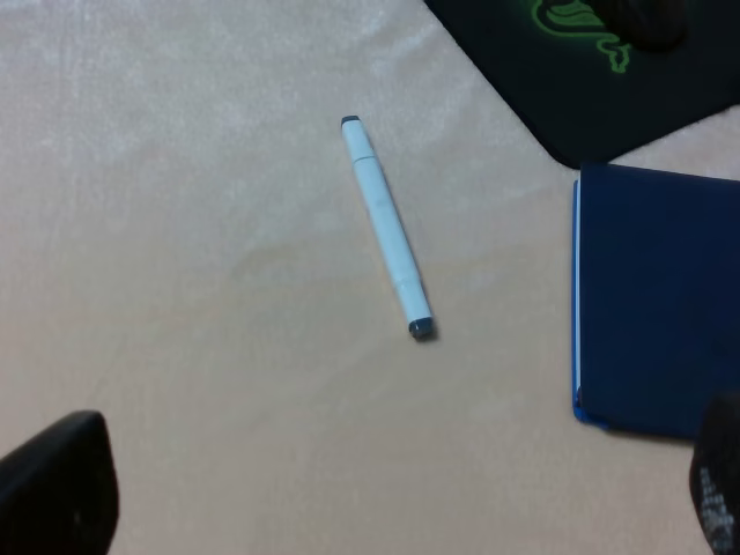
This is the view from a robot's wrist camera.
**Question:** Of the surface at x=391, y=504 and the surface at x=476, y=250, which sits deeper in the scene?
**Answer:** The surface at x=476, y=250.

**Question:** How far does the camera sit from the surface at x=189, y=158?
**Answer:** 43.7 centimetres.

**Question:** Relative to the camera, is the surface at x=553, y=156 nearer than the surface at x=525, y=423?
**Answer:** No.

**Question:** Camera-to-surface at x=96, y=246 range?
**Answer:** 40.3 centimetres.

